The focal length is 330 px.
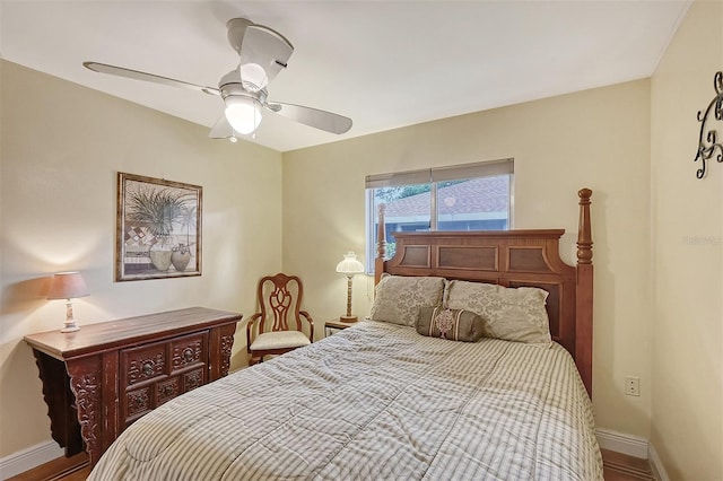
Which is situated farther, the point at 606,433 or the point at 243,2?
the point at 606,433

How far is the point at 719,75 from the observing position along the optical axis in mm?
1216

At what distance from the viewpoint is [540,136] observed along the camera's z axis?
2.46 metres

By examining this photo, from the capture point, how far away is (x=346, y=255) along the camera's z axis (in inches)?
128

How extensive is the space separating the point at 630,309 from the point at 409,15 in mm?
2260

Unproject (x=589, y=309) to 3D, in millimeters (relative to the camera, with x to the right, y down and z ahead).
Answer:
(1519, 464, 2207)

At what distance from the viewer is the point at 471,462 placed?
930 millimetres

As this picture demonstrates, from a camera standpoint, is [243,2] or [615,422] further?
[615,422]

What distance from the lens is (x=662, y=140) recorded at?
1.91 m

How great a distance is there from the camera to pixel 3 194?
199cm

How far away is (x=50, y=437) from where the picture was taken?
2156 mm

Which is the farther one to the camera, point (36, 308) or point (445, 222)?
point (445, 222)

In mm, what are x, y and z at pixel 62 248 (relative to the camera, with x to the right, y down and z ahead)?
(-2008, 57, 2223)

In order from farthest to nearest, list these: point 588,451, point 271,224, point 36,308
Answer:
point 271,224, point 36,308, point 588,451

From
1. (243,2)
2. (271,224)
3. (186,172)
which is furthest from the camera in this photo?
(271,224)

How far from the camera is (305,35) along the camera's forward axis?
5.65 feet

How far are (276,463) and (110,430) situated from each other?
1706 millimetres

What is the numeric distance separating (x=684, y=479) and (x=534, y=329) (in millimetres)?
884

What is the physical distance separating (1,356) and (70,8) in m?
2.01

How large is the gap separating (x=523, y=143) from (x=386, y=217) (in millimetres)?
1342

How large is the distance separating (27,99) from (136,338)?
1644 millimetres

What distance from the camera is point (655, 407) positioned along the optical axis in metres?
2.04

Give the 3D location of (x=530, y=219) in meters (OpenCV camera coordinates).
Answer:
(1.28, -0.16, 2.50)
